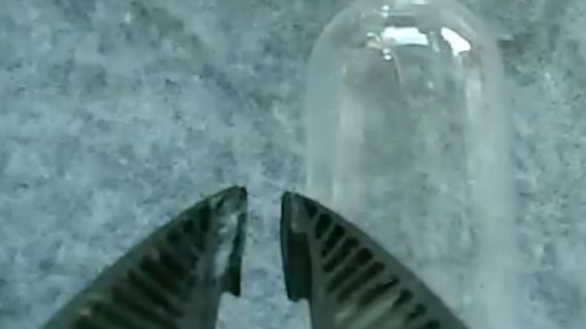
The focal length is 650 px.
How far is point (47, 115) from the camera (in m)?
0.151
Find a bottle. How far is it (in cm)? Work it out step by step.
Pixel: (406, 131)
Endpoints: (306, 155), (508, 140)
Size in pixels = √((508 − 306)² + (155 − 140)²) = 203 px
Real size ≈ 5.3 cm
Distance from the camera = focal length × real size / size in pixels = 650 × 5.3 / 203 = 17.0 cm
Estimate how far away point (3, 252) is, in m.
0.142
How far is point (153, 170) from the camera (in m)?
0.152
